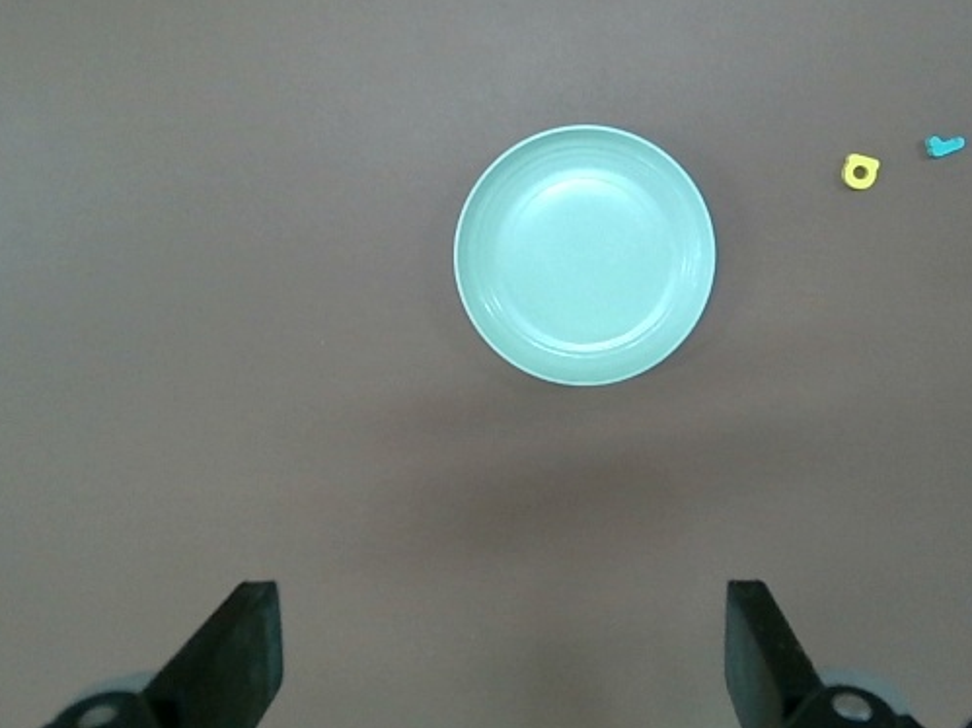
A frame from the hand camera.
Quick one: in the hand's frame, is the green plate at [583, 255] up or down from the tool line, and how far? Up by 6.9 cm.
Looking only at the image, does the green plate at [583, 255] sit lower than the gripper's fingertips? No.
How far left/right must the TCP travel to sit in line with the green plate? Right by 3.3 cm.
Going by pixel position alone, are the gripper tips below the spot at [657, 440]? Yes.
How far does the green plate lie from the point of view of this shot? About 59.0 cm.
